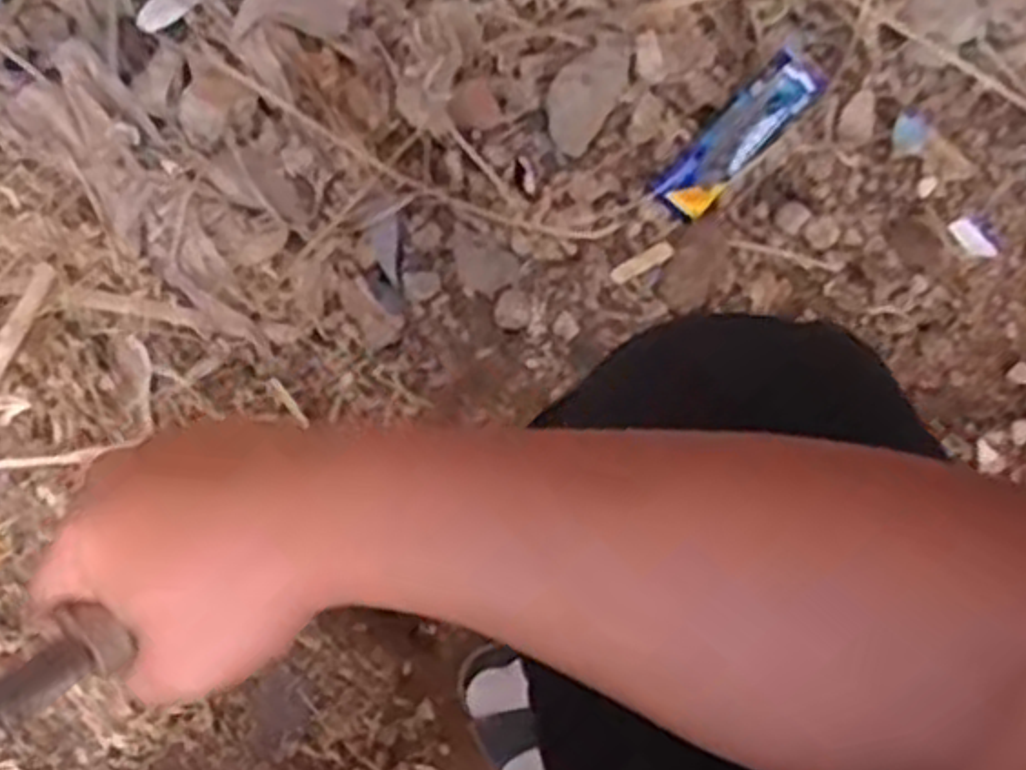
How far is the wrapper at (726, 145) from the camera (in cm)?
97.2
